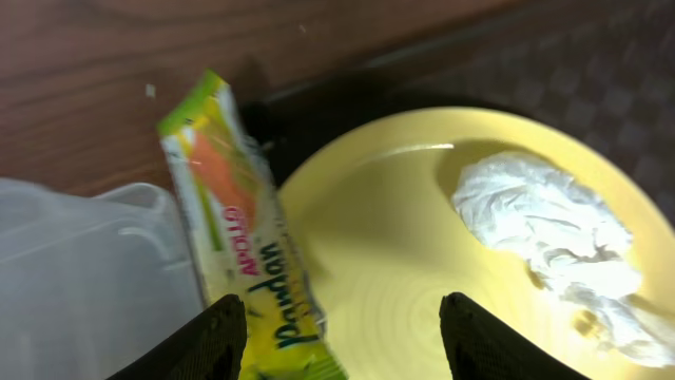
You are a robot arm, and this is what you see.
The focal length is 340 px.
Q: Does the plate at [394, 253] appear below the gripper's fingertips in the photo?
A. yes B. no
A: B. no
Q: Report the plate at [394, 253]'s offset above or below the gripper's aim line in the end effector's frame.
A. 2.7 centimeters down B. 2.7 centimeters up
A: A. 2.7 centimeters down
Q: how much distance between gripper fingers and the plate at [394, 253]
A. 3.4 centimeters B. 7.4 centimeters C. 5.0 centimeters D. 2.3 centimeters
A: B. 7.4 centimeters
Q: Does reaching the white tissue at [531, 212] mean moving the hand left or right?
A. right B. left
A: A. right
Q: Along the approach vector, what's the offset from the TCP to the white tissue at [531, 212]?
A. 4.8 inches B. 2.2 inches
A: B. 2.2 inches
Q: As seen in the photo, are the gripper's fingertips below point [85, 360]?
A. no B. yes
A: A. no
